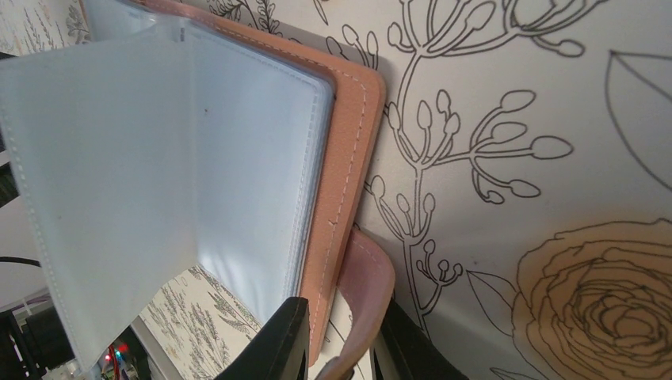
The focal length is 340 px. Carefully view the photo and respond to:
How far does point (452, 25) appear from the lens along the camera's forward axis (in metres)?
0.061

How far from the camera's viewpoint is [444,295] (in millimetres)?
80

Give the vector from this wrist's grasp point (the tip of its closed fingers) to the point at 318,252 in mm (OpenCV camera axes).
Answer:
(-7, -17, 2)

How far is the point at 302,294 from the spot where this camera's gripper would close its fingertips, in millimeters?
18

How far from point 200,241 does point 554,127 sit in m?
0.138

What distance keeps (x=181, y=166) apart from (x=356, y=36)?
0.086 m

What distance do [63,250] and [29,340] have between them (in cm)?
33.9

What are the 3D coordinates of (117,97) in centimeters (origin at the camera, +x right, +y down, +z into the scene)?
(-6.7, -2.9, 10.2)

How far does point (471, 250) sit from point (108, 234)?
4.66 inches

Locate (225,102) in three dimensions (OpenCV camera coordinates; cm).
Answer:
(-3.4, -2.7, 10.3)

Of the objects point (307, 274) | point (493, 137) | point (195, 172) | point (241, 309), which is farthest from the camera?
point (241, 309)

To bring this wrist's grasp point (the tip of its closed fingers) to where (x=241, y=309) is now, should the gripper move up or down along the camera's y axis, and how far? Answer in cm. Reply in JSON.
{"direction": "down", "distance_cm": 2.1}

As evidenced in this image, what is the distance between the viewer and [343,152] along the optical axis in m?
0.081

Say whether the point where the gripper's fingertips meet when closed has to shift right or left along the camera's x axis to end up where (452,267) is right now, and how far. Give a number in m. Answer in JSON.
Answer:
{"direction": "right", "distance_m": 0.024}

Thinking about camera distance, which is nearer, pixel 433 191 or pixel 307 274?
pixel 433 191

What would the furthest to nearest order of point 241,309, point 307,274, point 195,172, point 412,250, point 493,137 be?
point 241,309
point 195,172
point 307,274
point 412,250
point 493,137

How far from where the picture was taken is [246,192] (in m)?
0.110

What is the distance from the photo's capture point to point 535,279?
0.213ft

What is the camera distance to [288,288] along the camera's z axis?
110 millimetres

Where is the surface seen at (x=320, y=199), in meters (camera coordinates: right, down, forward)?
(-0.004, 0.002, 0.090)

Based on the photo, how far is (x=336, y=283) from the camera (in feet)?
0.330

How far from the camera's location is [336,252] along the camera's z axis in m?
0.093

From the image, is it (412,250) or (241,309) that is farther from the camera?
(241,309)

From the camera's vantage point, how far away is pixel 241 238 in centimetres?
12.2

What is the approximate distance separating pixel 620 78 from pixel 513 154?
0.059 feet

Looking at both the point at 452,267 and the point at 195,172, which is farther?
the point at 195,172

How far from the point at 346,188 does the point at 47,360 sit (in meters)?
0.424
